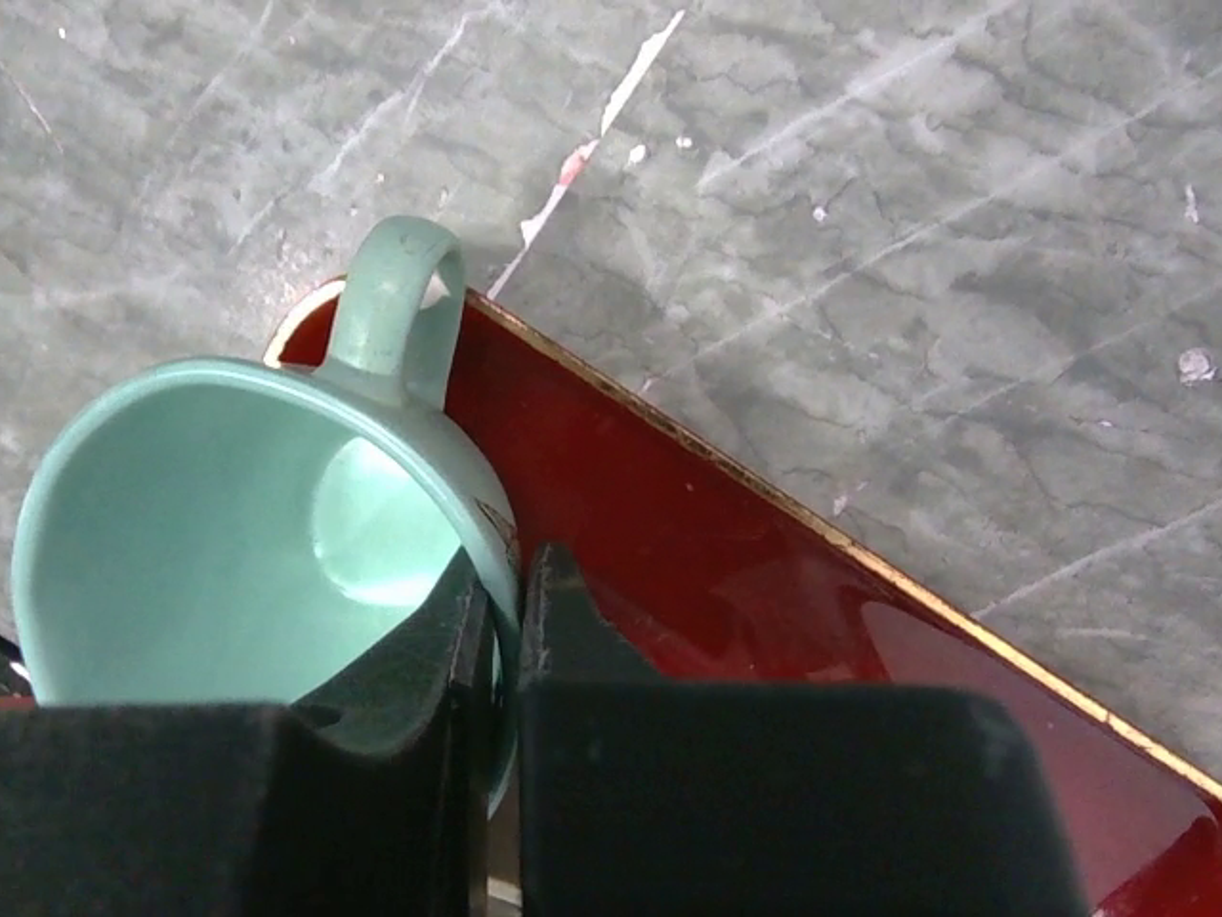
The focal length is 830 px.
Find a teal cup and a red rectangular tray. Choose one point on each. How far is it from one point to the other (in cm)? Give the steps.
Teal cup: pixel (260, 497), depth ≈ 16.4 cm
Red rectangular tray: pixel (743, 593), depth ≈ 18.1 cm
Difference in the image plane ≈ 10.2 cm
Depth difference = 18.1 - 16.4 = 1.7 cm
Straight-line distance = √(difference in the image plane² + depth difference²) = √(10.2² + 1.7²) = 10.3 cm
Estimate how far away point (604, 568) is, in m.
0.185
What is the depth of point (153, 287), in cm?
18.4
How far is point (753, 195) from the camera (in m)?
0.158
